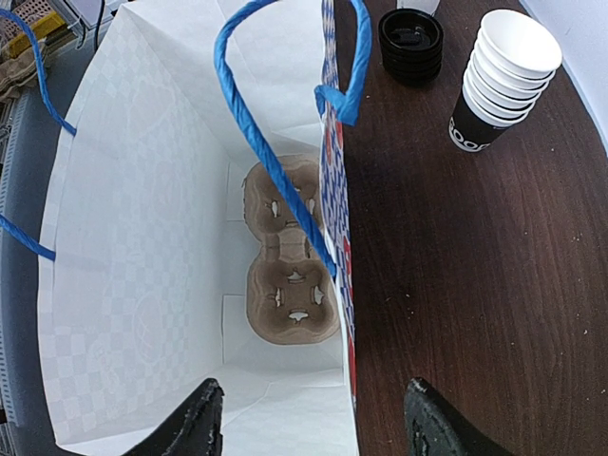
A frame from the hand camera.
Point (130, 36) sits 181 millimeters from the camera.
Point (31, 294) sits 415 millimeters from the camera.
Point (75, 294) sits 145 millimeters from the camera.
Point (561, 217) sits 371 millimeters from the camera.
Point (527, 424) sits 311 millimeters from the camera.
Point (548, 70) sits 214 millimeters from the camera.
